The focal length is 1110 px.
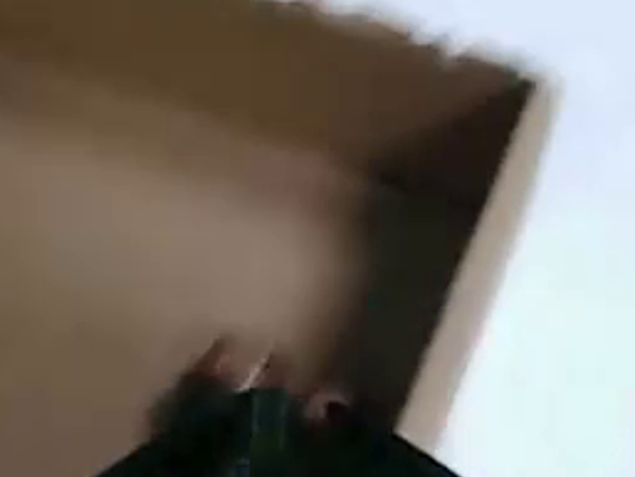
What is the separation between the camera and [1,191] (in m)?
0.247

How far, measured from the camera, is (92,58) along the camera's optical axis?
0.247 metres

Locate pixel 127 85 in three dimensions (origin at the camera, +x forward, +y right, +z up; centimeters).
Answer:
(25.1, -4.2, 3.4)

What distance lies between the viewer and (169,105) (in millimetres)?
251

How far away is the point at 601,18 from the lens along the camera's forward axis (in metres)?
0.262

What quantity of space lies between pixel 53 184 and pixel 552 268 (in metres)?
0.110

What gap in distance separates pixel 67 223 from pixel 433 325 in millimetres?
82

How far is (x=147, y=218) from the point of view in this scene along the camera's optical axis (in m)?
0.242

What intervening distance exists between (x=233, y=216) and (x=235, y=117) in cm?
2.2

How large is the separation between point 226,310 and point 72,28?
6.9 centimetres

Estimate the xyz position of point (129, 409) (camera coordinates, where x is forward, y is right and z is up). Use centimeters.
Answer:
(22.5, -3.8, -3.4)

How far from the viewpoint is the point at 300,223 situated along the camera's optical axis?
240mm

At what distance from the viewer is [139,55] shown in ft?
0.783

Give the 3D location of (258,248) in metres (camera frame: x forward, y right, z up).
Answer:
(0.238, -0.013, -0.002)

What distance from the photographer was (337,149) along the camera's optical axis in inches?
9.40

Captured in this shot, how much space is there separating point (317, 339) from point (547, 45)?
0.090 meters

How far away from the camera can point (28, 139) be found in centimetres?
25.2

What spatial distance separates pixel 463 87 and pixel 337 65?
0.025 metres
